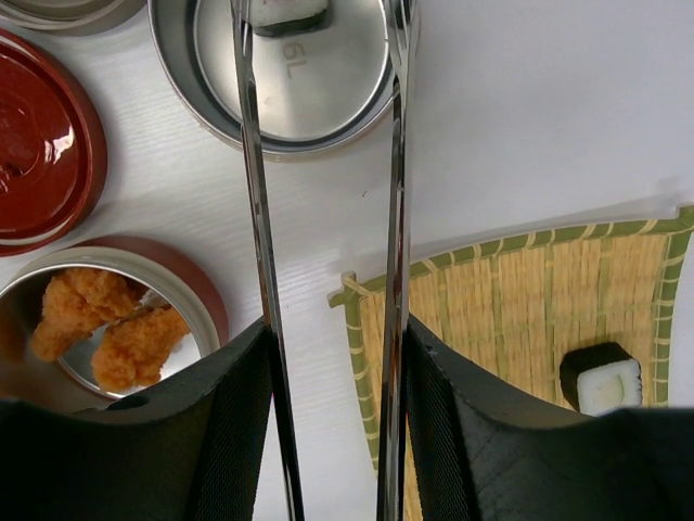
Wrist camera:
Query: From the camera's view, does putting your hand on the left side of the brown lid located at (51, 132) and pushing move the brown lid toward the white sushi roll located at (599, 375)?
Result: yes
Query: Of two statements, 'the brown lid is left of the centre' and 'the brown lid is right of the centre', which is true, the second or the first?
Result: the first
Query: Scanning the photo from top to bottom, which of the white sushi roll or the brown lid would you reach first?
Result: the brown lid
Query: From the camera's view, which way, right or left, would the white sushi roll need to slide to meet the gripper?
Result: left
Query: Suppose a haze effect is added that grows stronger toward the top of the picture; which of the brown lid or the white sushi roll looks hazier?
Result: the brown lid
